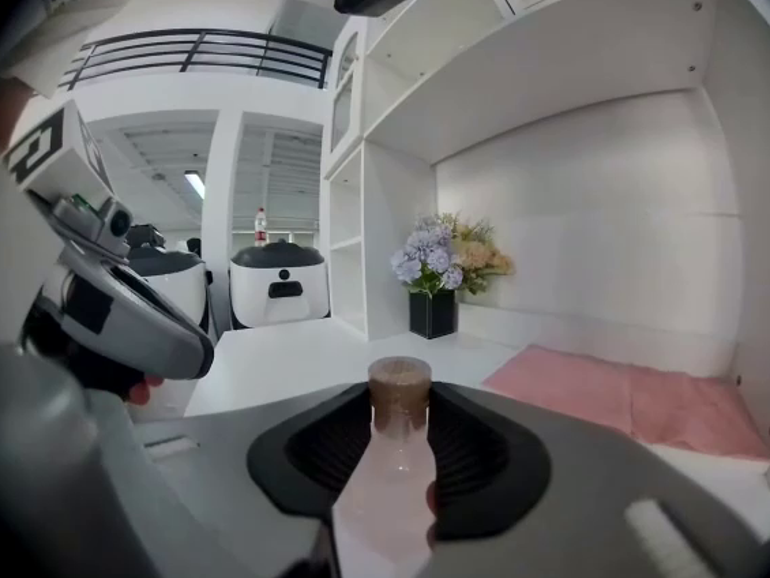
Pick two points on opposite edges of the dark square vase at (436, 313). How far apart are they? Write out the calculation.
Actual size ≈ 12.1 cm
Edges: (408, 315), (456, 313)
Apparent size = √((456 − 408)² + (315 − 313)²) = 48 px
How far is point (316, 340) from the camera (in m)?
0.485
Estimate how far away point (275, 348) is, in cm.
42.1
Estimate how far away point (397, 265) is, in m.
0.399
